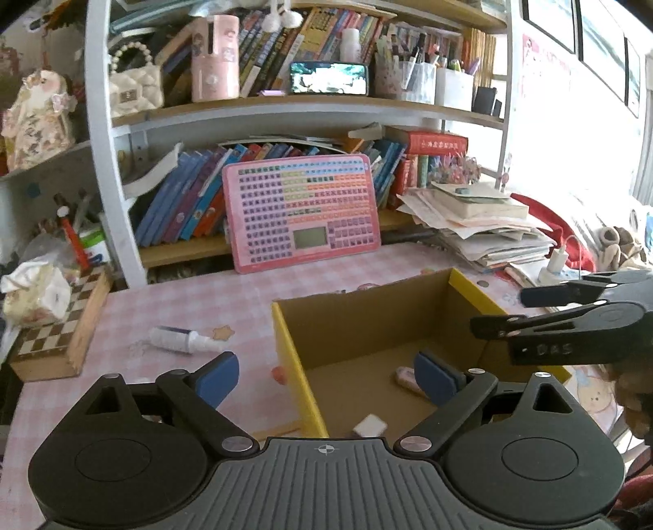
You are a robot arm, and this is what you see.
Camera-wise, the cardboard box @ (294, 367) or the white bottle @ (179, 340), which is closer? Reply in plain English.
The cardboard box.
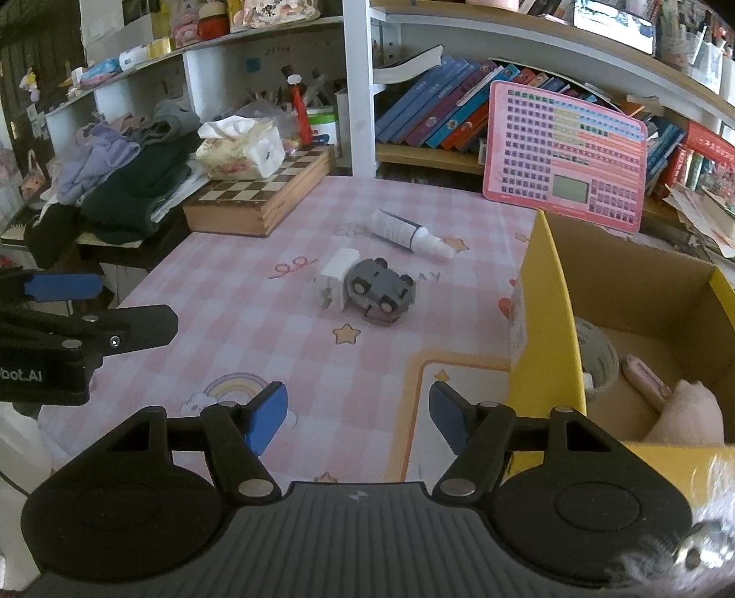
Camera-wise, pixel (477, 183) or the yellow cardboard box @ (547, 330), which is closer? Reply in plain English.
The yellow cardboard box @ (547, 330).
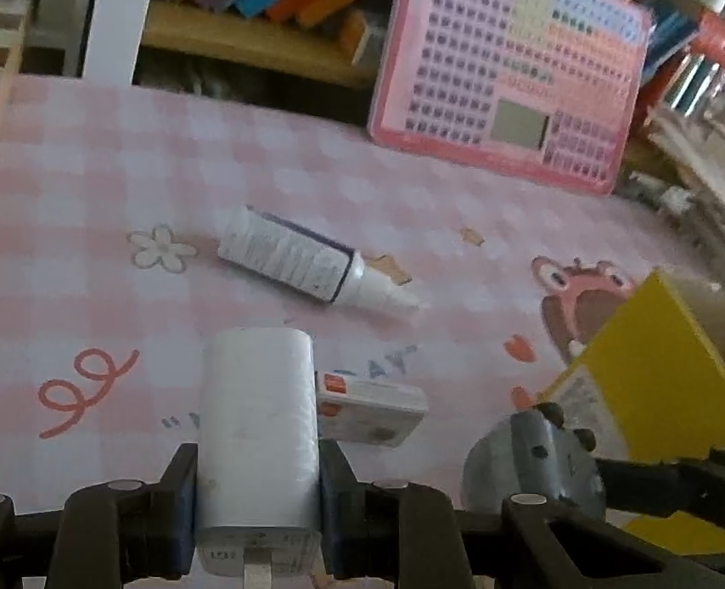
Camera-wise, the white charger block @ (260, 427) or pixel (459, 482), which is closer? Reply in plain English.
The white charger block @ (260, 427).
